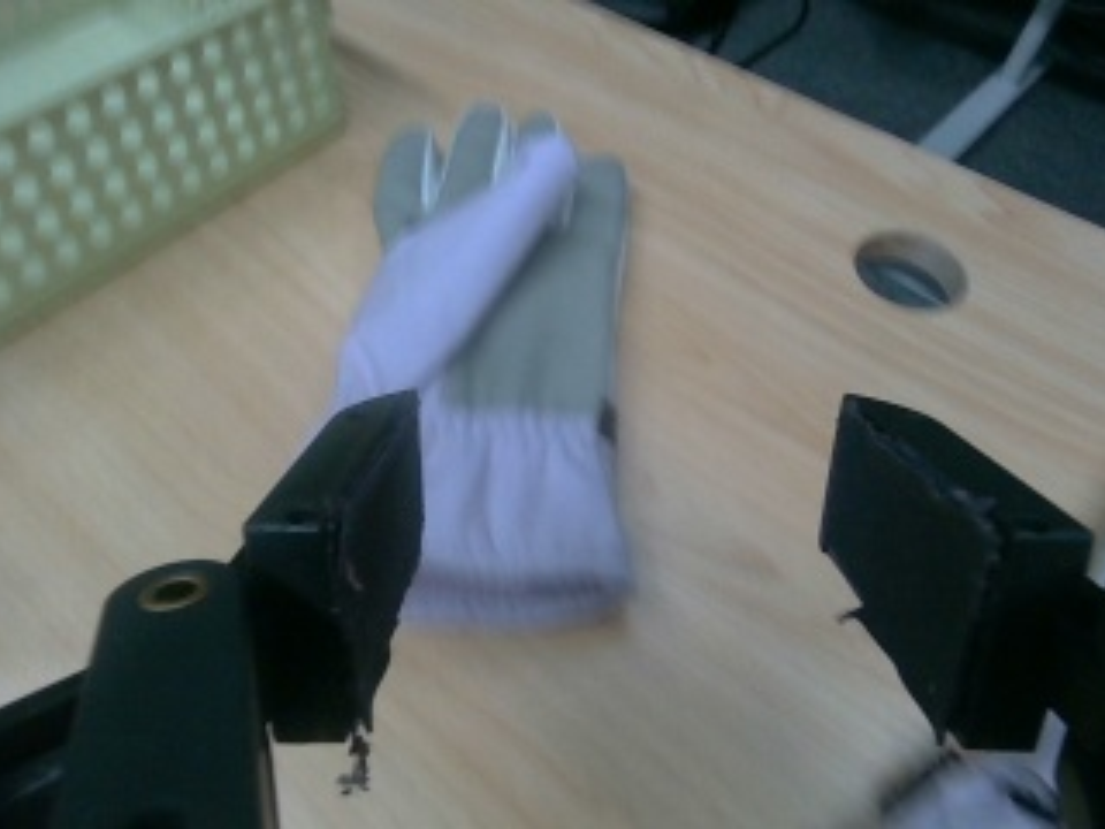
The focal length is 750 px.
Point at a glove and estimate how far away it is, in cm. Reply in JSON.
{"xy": [485, 326], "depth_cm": 27.8}
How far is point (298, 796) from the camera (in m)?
0.216
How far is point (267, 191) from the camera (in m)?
0.360
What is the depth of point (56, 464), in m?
0.276
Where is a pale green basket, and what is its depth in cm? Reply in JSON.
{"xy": [46, 129], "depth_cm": 27.1}
